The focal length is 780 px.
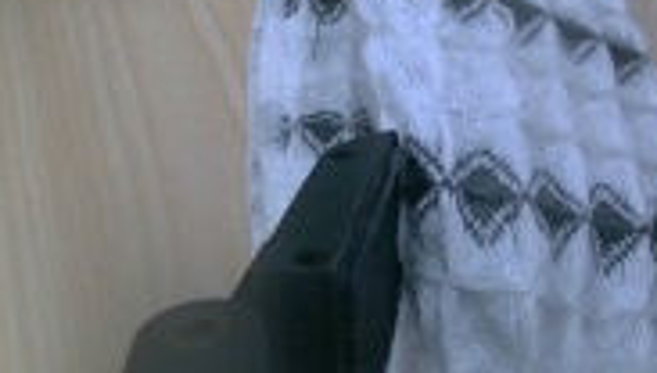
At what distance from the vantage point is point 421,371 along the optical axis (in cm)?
8.7

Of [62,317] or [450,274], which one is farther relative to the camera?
[62,317]

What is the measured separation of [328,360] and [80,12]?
0.565 feet

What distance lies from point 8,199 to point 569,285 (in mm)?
138

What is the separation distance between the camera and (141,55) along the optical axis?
0.202 m

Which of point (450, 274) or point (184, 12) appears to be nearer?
point (450, 274)

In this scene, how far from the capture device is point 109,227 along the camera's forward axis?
0.177 metres

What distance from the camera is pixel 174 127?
0.187m

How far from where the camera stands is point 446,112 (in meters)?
0.098

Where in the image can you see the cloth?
(508, 77)

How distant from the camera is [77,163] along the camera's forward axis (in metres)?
0.189

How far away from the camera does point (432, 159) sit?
0.310 ft

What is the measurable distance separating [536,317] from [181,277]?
95 millimetres

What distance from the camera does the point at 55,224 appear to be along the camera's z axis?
18.1cm

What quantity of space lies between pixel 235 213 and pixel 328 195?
9.2 centimetres

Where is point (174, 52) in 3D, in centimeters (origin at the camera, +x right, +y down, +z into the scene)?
(-3.6, -3.3, 20.0)

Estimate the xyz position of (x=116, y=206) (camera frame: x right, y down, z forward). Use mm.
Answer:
(-43, 4, 179)
